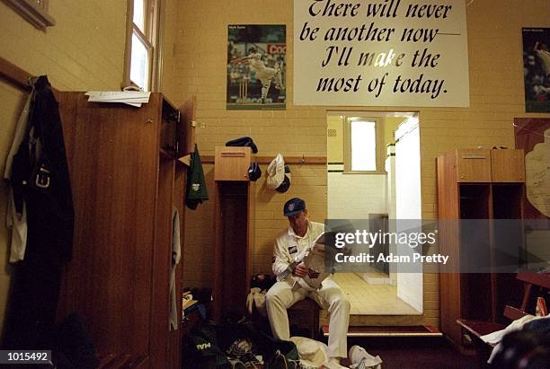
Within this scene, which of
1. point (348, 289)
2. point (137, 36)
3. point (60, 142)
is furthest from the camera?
point (348, 289)

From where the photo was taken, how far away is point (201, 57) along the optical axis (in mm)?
3865

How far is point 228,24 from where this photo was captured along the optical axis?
388cm

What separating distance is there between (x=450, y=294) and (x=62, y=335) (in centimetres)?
321

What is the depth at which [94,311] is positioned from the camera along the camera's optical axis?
1780 mm

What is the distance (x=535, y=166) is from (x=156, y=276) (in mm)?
3846

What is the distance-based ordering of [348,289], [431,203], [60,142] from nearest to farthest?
[60,142] → [431,203] → [348,289]

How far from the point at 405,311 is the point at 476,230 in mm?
1115

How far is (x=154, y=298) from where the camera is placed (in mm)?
2068

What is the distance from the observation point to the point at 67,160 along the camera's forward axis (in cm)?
182

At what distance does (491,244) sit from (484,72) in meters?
1.92

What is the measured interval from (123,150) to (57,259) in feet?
2.03

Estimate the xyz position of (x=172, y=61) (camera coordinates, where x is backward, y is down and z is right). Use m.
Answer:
(-3.83, -1.37, -1.14)

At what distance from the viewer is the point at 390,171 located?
5.00m

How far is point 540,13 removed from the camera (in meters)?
3.83

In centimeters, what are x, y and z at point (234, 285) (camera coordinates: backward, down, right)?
(-362, 106, -43)

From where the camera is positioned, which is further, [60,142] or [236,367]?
[236,367]

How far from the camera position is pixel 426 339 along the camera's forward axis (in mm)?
3273

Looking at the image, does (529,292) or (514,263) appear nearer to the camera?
(529,292)

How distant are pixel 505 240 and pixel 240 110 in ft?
9.50

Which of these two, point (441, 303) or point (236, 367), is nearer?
point (236, 367)

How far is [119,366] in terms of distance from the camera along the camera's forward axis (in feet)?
5.40

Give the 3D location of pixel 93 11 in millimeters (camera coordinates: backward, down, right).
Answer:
(-2307, -1158, -1209)
